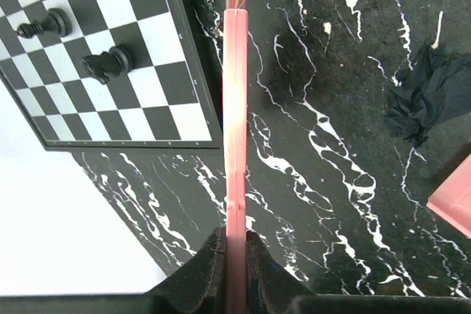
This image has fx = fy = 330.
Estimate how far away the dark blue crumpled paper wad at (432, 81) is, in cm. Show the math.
Actual size: about 4.3 cm
Edges: (416, 58), (456, 117)
Size in the image = sqrt((456 - 416)^2 + (117 - 58)^2) = 71 px
Depth = focal length * actual size / size in the image = 330 * 4.3 / 71 = 20.0 cm
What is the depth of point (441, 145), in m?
0.225
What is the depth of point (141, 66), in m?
0.286
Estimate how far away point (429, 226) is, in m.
0.267
